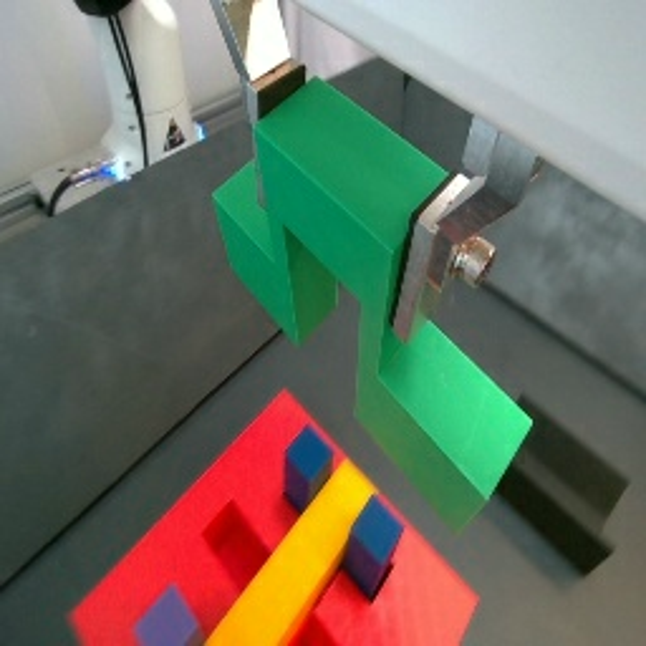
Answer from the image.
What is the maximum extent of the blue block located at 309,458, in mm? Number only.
48
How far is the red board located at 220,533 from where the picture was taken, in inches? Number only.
14.5
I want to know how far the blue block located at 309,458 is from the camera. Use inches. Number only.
12.6
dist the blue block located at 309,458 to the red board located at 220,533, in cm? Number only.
11.6
